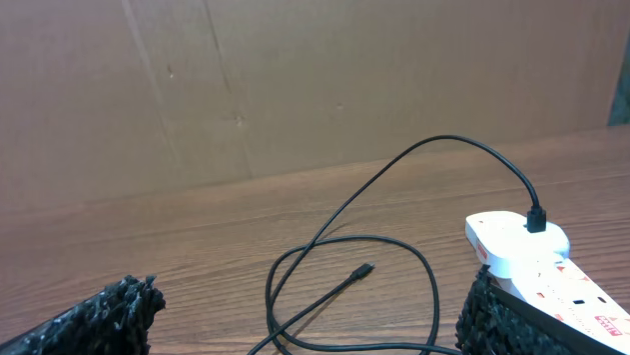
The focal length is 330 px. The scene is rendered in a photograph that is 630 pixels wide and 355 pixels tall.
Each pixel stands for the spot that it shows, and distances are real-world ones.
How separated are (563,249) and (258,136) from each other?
1.616 feet

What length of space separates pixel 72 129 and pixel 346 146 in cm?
54.7

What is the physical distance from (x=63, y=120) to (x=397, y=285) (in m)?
0.69

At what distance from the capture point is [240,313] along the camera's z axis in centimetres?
33.8

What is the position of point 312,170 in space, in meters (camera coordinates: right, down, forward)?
(-0.006, -0.014, 0.637)

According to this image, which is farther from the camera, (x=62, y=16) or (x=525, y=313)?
(x=62, y=16)

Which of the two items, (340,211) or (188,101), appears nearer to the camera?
(340,211)

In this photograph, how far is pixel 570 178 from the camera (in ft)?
1.48

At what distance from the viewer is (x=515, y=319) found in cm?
7.3

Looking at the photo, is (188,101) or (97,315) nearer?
(97,315)

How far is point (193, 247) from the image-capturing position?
0.47 m

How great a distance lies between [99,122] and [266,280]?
1.633 ft

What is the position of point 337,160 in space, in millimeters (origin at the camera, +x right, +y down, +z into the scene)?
(45, -33, 634)

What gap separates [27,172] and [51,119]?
0.15 metres

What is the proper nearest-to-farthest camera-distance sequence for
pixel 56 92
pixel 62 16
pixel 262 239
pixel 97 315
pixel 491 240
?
pixel 97 315
pixel 491 240
pixel 262 239
pixel 62 16
pixel 56 92

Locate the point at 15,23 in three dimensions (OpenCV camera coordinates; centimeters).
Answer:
(-52.7, -27.1, 55.9)

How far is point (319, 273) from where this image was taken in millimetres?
372

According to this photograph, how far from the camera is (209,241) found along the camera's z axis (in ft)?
1.56

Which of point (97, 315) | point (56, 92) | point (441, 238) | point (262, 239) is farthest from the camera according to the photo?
point (56, 92)

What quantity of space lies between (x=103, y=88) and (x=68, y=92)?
72mm

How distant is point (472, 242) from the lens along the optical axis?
35.7 centimetres

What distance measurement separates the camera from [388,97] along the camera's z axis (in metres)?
0.58

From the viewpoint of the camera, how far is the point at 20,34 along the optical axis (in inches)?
22.26
